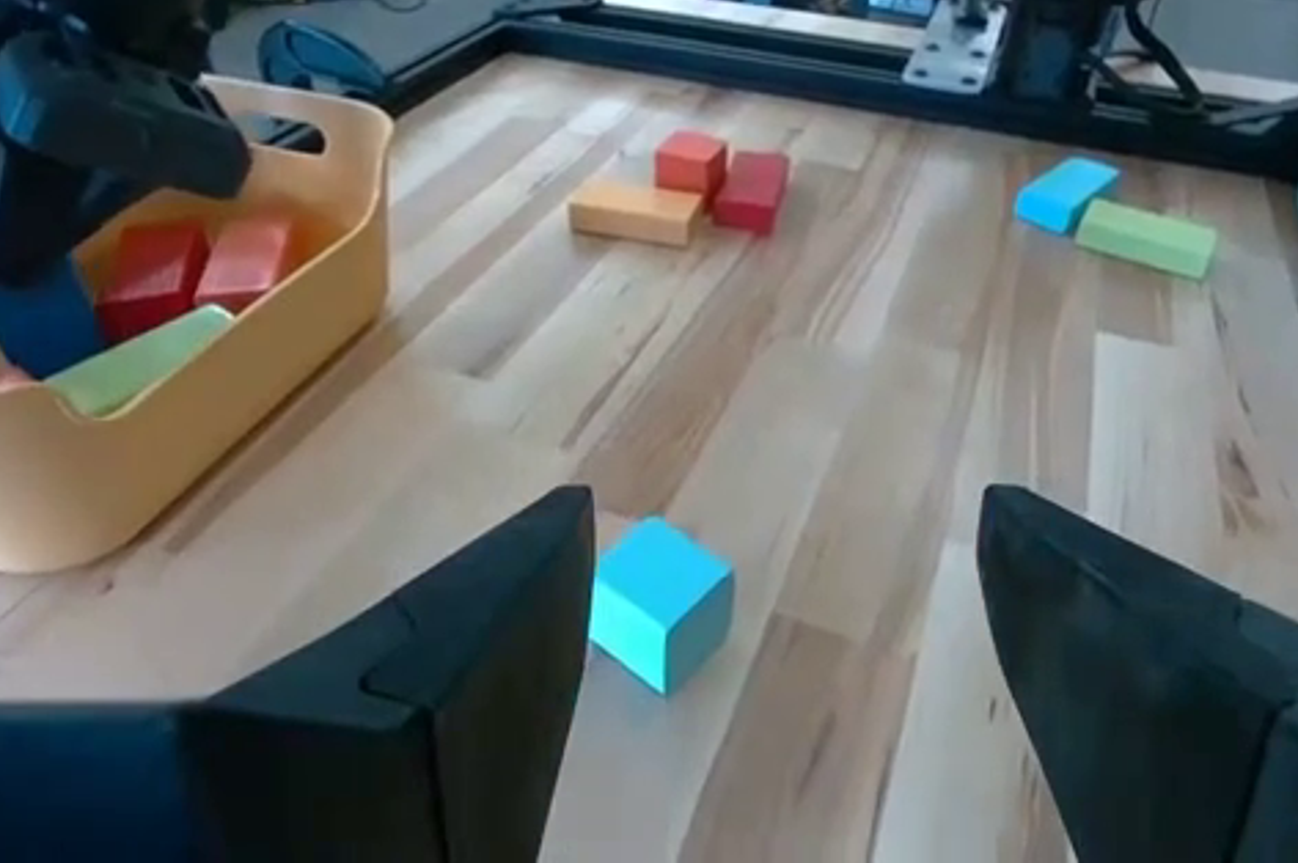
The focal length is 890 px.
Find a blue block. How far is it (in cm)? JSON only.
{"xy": [664, 584], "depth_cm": 24.0}
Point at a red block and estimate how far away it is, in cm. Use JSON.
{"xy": [749, 202], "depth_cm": 44.4}
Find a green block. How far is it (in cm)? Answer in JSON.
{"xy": [1164, 243], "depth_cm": 42.5}
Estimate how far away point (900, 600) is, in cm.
27.3
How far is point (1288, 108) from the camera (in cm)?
50.9
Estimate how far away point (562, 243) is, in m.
0.435
